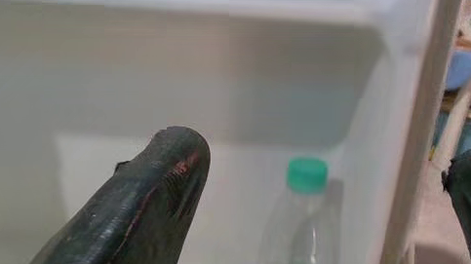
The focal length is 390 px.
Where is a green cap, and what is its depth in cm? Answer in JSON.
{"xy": [307, 173], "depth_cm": 28.4}
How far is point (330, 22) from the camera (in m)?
0.206
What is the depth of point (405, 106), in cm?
21.0
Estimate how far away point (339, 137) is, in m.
0.291
